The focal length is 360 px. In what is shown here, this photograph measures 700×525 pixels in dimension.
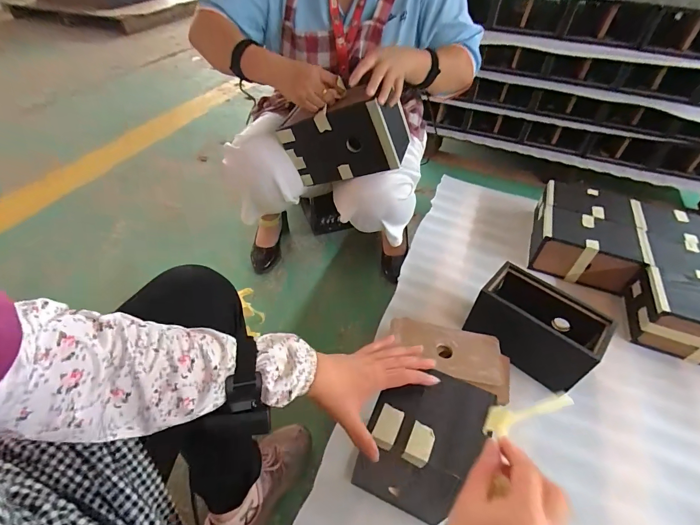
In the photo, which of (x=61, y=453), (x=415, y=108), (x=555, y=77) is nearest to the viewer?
(x=61, y=453)

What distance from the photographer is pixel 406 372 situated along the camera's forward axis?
0.42 metres

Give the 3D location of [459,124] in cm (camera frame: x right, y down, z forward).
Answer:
(43.9, -55.3, 144.4)

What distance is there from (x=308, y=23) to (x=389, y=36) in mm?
262

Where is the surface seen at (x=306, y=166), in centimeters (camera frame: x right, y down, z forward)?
(-9.0, -19.6, 73.3)

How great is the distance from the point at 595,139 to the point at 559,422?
1.13 meters

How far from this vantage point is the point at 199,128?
4.753 feet

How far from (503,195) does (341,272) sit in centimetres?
57.5

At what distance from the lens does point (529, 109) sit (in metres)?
1.32

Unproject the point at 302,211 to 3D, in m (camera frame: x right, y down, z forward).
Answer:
(-0.149, -0.160, 1.124)

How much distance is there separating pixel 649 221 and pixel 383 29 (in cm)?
78.7

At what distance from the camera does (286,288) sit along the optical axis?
1.02m

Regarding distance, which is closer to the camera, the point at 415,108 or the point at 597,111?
the point at 415,108

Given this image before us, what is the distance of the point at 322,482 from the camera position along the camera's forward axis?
0.53m

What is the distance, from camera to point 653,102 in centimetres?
116.1

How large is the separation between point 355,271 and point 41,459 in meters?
0.81

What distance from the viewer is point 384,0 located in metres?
0.72

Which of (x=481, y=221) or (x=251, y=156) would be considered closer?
(x=251, y=156)

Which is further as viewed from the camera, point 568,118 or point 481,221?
point 568,118

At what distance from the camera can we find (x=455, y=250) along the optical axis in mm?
943

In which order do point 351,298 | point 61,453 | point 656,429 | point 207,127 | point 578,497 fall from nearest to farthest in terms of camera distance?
point 61,453 → point 578,497 → point 656,429 → point 351,298 → point 207,127

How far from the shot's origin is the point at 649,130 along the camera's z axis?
1.23 m

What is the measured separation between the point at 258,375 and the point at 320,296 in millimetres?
661
